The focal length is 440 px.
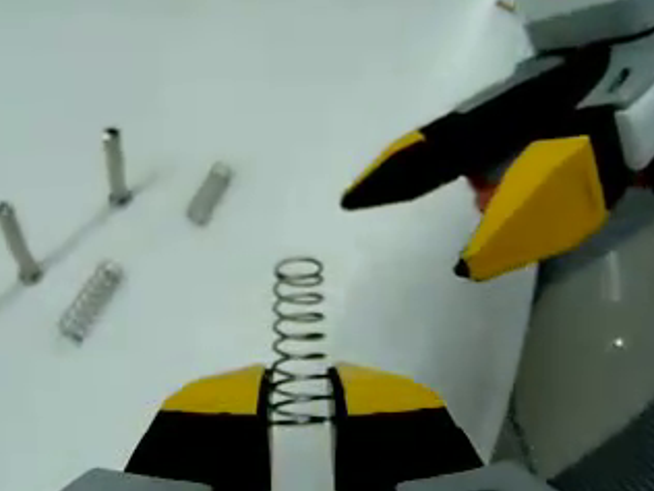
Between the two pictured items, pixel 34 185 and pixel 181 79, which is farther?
pixel 181 79

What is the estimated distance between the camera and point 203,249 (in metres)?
0.270

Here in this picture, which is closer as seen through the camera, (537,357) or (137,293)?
(137,293)

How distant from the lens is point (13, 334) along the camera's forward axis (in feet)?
0.649

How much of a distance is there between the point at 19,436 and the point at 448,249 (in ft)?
0.973

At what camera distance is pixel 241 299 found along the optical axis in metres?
0.254

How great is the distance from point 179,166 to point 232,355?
15.7 centimetres

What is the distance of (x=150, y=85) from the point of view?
373 mm

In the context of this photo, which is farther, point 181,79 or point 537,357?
point 181,79

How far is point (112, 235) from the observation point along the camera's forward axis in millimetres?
260

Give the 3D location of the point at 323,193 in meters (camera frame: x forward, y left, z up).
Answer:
(0.326, 0.002, 0.038)

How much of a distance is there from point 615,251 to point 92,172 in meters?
0.400

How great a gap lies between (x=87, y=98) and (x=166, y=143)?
104 millimetres

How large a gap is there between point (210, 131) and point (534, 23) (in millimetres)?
265

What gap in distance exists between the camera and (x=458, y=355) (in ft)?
0.848

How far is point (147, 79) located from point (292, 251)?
239mm

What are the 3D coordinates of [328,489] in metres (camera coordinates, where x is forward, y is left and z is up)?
(0.193, -0.003, -0.122)

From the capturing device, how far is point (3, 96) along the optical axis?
1.039 feet

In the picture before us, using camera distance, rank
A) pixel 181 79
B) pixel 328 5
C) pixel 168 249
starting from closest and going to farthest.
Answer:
pixel 168 249 < pixel 181 79 < pixel 328 5

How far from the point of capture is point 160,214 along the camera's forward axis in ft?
0.917

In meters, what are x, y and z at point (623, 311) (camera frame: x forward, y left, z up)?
(0.261, -0.211, -0.058)

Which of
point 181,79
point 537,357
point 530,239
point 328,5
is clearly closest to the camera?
point 530,239

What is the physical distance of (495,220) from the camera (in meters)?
0.116
